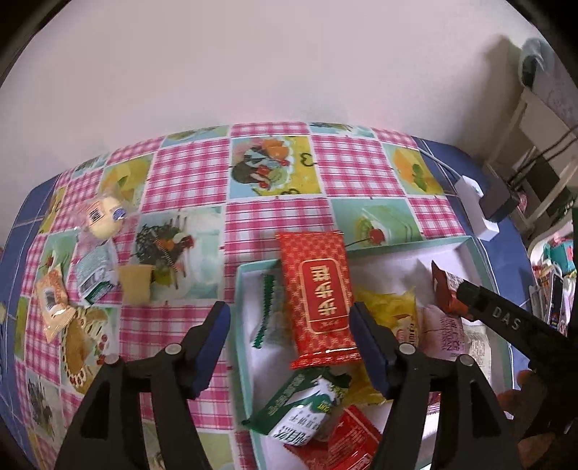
foreground pick, pixel column 131, row 331 vs pixel column 150, row 188 = pixel column 131, row 331
foreground pick, pixel column 458, row 229 vs pixel column 120, row 344 = pixel column 120, row 344
foreground pick, pixel column 107, row 238 vs pixel column 314, row 67 = pixel column 107, row 238
